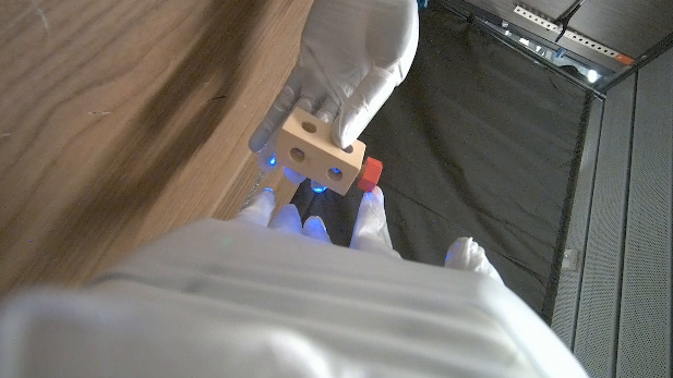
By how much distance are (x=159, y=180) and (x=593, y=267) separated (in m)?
1.93

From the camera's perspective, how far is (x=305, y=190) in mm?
726

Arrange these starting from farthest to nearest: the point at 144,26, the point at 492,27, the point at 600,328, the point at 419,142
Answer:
the point at 600,328, the point at 492,27, the point at 419,142, the point at 144,26

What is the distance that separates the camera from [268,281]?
2.69 inches

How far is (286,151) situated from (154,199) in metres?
0.16

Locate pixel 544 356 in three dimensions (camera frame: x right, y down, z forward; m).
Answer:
(0.054, 0.040, 0.059)

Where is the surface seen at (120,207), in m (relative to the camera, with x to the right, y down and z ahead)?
(-0.187, 0.015, 0.219)

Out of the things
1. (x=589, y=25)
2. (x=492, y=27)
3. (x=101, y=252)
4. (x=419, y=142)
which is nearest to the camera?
(x=101, y=252)

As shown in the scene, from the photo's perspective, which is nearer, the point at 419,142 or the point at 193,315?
the point at 193,315

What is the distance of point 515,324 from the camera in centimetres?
6.4

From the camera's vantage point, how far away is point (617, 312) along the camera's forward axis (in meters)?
1.10

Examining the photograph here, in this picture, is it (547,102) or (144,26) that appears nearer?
(144,26)

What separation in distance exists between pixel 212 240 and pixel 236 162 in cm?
30.5

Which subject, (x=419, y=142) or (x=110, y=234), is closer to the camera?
(x=110, y=234)

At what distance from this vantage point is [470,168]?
79.1 cm

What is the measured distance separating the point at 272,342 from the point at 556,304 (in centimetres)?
95.7

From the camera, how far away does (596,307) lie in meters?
1.17

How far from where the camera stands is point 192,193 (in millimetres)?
299

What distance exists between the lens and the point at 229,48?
0.860 ft

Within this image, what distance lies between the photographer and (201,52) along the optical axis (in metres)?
0.23

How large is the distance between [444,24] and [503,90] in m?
0.33

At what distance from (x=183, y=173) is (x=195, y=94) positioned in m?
0.08

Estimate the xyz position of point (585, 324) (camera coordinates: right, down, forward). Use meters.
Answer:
(1.266, 0.636, 1.163)
